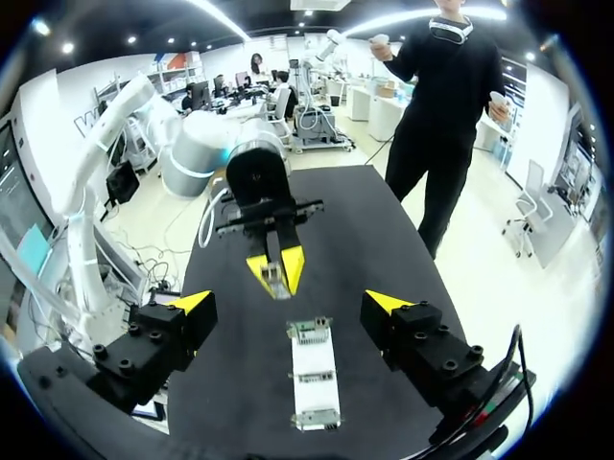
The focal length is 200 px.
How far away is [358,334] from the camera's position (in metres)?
0.354

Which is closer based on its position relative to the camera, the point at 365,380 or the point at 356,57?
the point at 365,380

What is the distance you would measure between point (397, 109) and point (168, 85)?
4.889 metres

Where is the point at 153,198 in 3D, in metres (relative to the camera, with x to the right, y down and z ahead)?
(-1.896, -0.334, 2.229)

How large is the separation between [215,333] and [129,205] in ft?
9.775

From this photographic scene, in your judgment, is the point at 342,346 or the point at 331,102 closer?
the point at 342,346

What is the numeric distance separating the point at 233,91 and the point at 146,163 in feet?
6.929

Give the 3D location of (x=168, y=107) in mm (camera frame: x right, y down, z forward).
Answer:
(-335, -306, 392)

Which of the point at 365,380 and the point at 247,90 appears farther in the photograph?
the point at 247,90

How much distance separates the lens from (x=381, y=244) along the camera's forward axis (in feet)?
1.664

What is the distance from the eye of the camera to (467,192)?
1.810m

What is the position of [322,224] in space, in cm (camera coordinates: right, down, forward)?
(7.8, 0.3, 58.0)

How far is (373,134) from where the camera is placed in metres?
2.903

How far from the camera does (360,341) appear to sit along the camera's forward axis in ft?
1.126

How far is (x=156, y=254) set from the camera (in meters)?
1.550

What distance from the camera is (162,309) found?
7.3cm

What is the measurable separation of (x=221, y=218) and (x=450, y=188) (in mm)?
1023

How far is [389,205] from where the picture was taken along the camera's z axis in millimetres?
610

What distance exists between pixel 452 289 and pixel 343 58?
19.457 feet

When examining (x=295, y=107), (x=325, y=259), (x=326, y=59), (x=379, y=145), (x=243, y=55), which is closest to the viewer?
(x=325, y=259)

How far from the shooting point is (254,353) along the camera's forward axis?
348 mm

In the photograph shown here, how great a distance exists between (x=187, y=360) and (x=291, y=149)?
2.739 meters

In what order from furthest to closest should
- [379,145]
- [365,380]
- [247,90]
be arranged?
[379,145]
[247,90]
[365,380]
